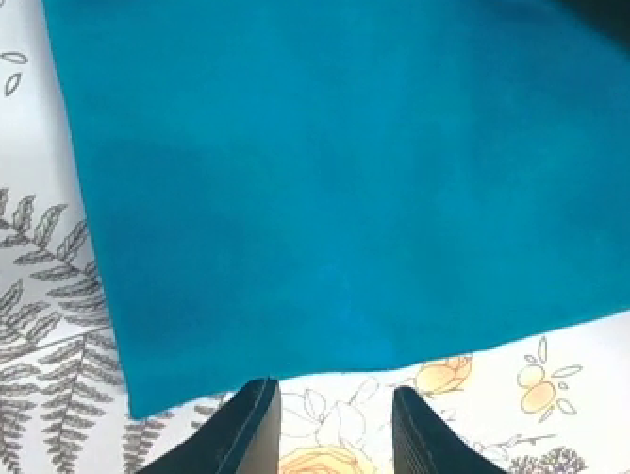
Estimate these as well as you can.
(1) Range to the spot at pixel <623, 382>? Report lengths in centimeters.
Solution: Roughly 25 centimeters from the viewpoint.
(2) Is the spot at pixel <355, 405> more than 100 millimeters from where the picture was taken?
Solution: yes
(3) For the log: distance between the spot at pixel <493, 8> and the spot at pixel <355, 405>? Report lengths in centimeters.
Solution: Straight line: 11 centimeters.
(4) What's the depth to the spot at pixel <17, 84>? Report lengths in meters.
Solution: I'd say 0.16 meters.
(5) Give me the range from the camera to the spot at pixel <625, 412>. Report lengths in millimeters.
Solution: Roughly 251 millimeters.
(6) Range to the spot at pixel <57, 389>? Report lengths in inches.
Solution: Maybe 7 inches.
